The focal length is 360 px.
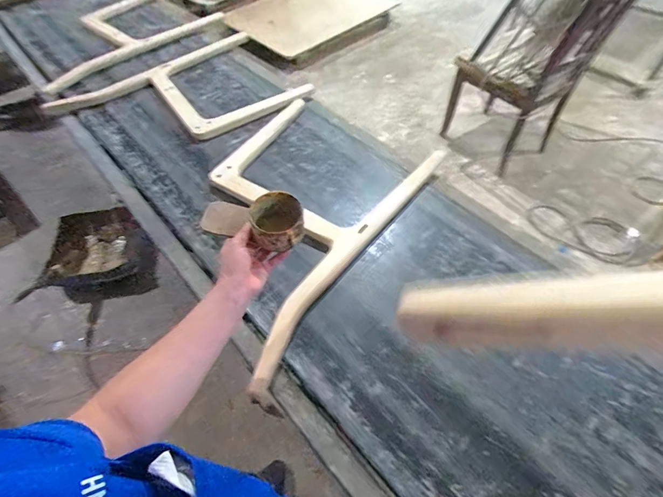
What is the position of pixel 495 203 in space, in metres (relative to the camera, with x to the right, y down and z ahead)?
(0.873, -0.237, 1.886)

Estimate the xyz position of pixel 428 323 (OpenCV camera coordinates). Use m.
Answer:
(0.063, 0.049, 0.232)

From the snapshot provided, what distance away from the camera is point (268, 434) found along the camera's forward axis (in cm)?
124.9

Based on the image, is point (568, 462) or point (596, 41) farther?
point (596, 41)

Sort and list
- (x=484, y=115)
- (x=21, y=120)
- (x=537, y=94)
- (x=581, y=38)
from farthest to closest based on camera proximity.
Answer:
(x=484, y=115), (x=21, y=120), (x=537, y=94), (x=581, y=38)

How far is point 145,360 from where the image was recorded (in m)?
0.422

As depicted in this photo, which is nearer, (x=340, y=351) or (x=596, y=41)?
(x=340, y=351)

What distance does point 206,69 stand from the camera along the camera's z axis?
1289 millimetres

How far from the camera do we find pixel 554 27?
1483mm

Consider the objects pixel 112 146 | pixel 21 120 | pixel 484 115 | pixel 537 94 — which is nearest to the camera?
pixel 112 146

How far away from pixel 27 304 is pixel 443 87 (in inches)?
103.28

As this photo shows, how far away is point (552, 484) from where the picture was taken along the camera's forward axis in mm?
579

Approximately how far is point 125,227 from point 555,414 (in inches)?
70.10

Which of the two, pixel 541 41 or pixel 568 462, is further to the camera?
pixel 541 41

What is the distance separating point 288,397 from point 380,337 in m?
0.212

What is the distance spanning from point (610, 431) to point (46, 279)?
72.13 inches

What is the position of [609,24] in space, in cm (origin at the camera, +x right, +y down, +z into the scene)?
(110.0, -88.7, 140.4)

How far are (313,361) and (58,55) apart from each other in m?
1.580

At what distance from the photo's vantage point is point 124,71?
141.3 centimetres

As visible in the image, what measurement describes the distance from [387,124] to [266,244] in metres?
1.975

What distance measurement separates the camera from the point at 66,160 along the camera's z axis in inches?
64.24

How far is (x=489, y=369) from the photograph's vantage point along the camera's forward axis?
2.225 ft

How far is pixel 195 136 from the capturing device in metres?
1.071
